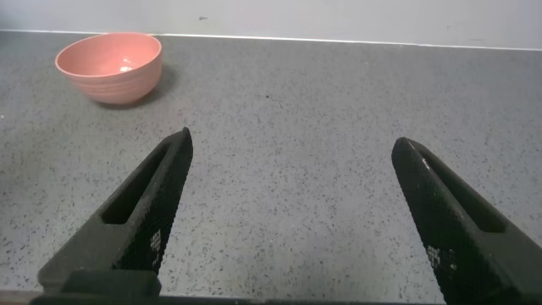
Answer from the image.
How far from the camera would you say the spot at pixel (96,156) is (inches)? Depth: 14.1 in.
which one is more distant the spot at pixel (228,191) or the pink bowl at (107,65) the pink bowl at (107,65)
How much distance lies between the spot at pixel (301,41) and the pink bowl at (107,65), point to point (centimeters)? It comes to 39.0 cm.
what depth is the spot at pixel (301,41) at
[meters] It's about 0.614 m away.
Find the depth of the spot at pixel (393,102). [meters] It's 0.452 m away.
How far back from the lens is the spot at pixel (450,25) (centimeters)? It's 58.3 cm away.
